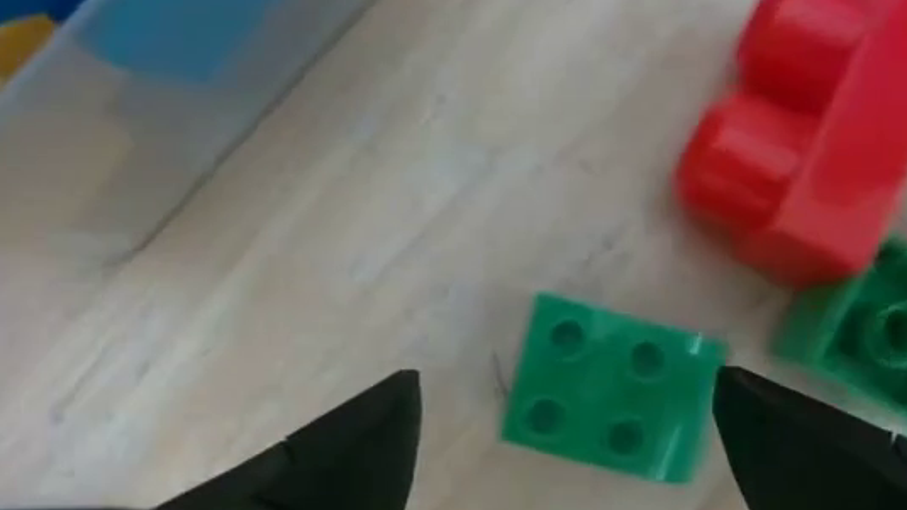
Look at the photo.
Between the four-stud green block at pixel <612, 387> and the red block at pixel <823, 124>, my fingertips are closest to the four-stud green block.
